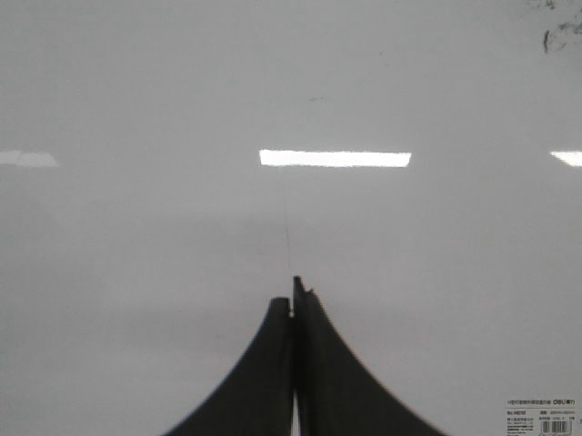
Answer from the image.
How much farther forward along the approach axis is the white label than the fingertips? In cm, please. Digits only.
14.8
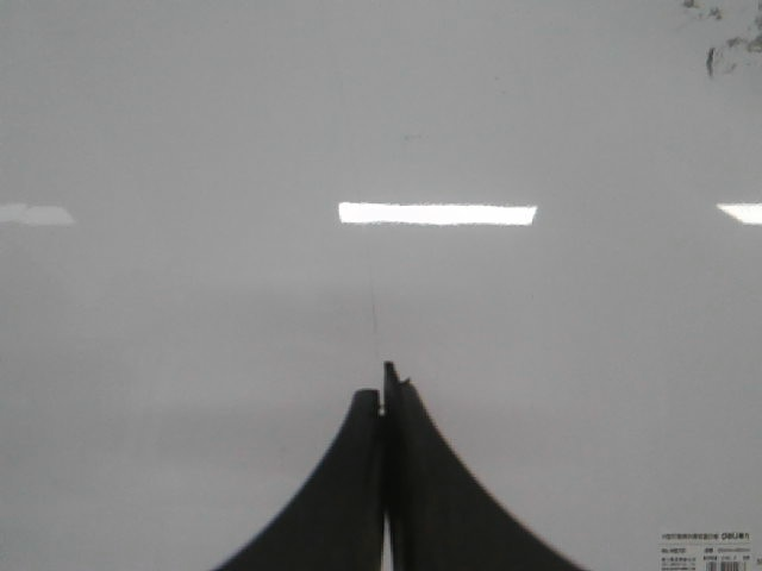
How much farther forward along the approach axis is the white label than the fingertips? In cm, please. Digits only.
14.6
